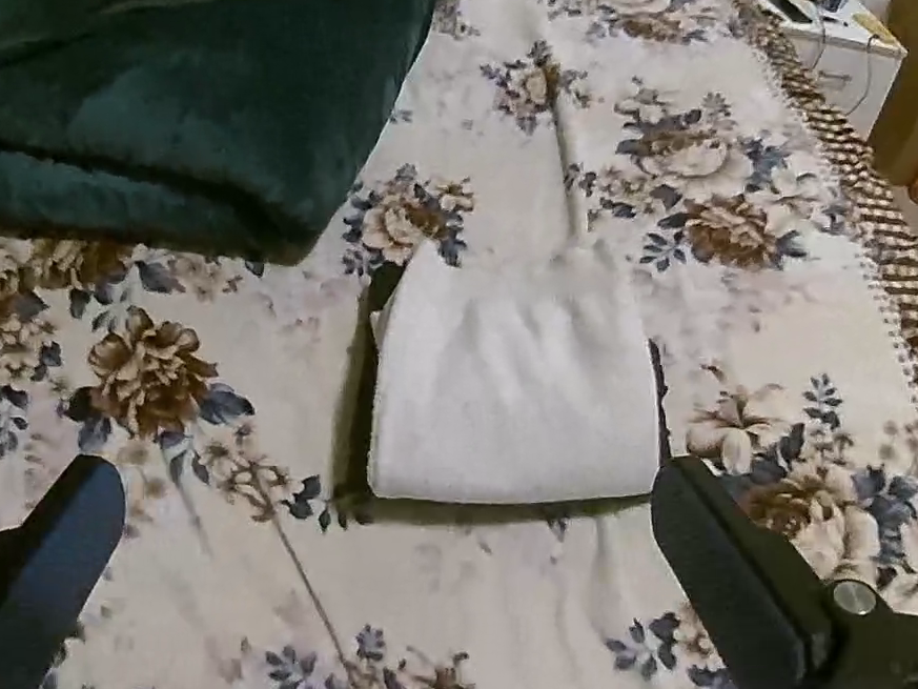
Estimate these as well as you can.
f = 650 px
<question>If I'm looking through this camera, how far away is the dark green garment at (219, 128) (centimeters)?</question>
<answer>68.9 cm</answer>
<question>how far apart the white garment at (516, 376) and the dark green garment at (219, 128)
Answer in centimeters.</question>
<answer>41.4 cm</answer>
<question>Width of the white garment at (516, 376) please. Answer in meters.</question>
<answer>0.239 m</answer>
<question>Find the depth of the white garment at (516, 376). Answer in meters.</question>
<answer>0.535 m</answer>
